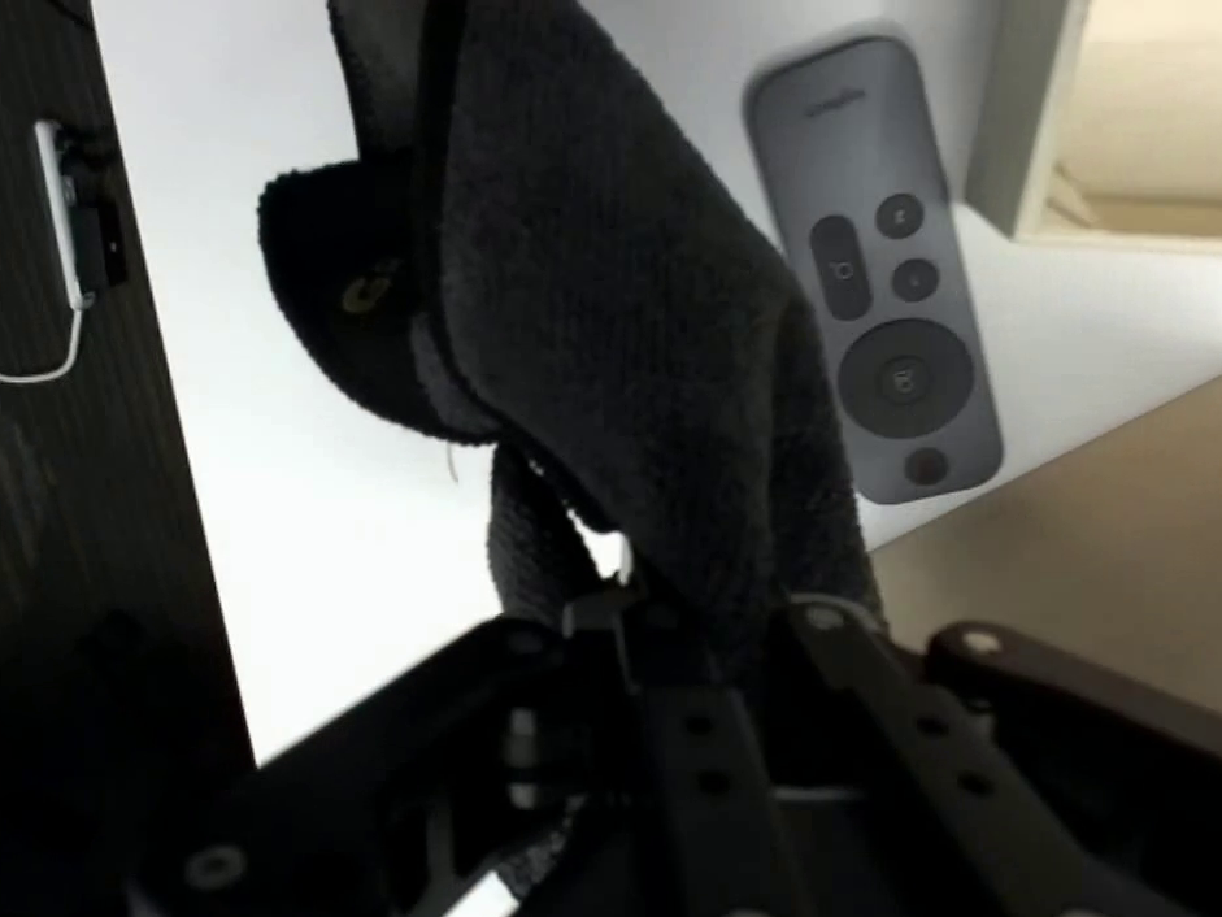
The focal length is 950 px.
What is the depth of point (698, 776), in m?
0.09
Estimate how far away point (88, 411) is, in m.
1.33
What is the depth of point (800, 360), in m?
0.15
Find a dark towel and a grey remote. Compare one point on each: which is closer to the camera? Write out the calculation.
Dark towel: pixel (536, 290), depth ≈ 14.9 cm
Grey remote: pixel (838, 108), depth ≈ 26.8 cm
Depths: 14.9 < 26.8
Closer: dark towel
